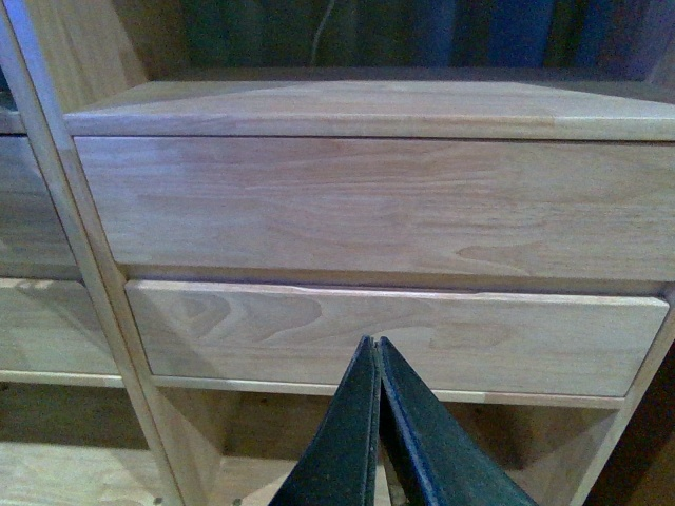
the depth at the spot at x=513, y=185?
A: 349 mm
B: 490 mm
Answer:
A: 349 mm
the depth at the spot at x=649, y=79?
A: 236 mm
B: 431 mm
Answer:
B: 431 mm
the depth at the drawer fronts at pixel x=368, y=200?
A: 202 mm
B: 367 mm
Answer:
B: 367 mm
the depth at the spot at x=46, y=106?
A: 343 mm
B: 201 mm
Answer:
A: 343 mm
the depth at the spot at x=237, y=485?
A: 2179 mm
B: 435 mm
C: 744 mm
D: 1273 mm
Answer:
C: 744 mm
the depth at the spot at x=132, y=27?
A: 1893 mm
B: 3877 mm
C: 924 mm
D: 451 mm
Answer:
D: 451 mm
